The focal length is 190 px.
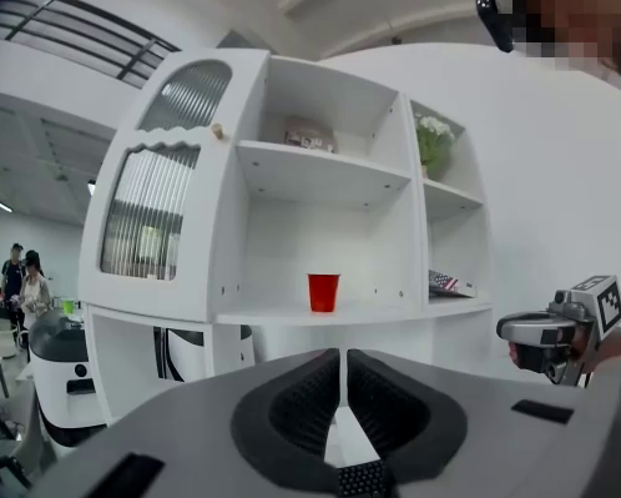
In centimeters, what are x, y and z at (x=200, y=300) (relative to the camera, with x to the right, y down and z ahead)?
(-17.4, 7.8, 27.5)

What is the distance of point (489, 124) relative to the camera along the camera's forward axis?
0.425 m

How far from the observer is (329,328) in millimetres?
985

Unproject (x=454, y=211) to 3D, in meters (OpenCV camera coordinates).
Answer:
(0.477, -0.132, 0.516)

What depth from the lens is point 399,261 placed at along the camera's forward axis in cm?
42.3

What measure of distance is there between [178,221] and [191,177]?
79 mm

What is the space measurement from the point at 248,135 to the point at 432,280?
1.896 ft

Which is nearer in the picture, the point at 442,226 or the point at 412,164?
the point at 412,164

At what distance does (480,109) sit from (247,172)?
2.857ft

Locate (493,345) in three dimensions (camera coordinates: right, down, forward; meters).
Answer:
(0.517, 0.279, 0.352)

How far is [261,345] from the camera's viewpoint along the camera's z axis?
1.321 metres

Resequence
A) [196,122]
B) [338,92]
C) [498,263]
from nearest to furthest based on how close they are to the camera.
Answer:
[196,122], [498,263], [338,92]

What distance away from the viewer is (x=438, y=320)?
0.591 metres

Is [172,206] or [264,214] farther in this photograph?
[264,214]

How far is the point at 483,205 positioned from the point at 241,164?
67.8 cm

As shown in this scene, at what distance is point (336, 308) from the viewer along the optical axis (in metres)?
0.404

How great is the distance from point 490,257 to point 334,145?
0.636m

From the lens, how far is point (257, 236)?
22.10 inches

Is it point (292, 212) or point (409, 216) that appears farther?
point (292, 212)

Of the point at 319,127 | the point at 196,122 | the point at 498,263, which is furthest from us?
the point at 319,127

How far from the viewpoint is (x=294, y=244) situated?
1.879 ft

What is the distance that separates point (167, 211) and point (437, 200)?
2.119 feet

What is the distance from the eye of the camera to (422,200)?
383 millimetres
